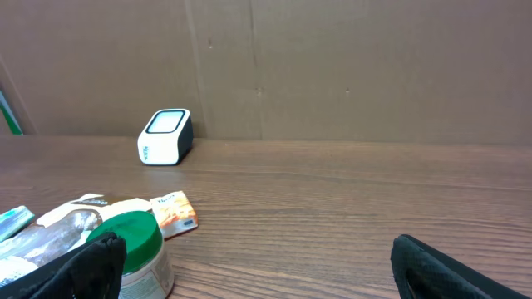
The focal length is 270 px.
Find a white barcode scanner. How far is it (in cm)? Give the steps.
Position in the image: (165, 138)
Edges: (139, 137), (192, 137)
Span in pixels = 192 - 139 = 53 px
Actual span ≈ 11.1 cm
Depth = focal length · actual span / span in pixels = 270 · 11.1 / 53 = 56.5 cm
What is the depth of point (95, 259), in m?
0.08
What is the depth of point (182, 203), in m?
0.39
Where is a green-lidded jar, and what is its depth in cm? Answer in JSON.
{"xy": [134, 225], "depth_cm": 27.1}
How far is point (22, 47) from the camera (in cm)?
74.4
